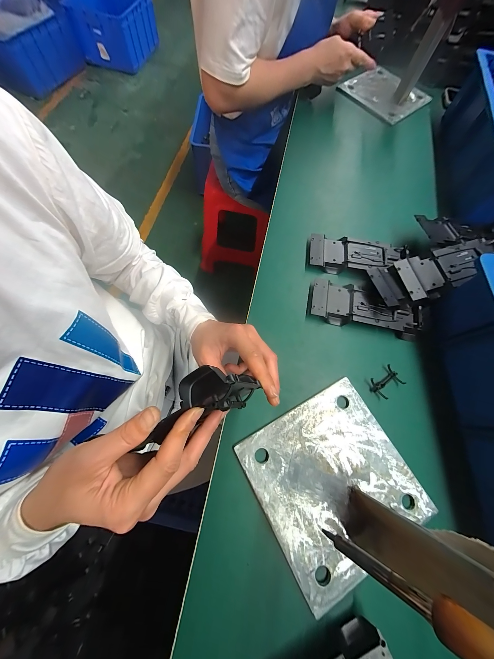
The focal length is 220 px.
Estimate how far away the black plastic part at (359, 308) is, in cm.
37.1
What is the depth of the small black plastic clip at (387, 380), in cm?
33.6
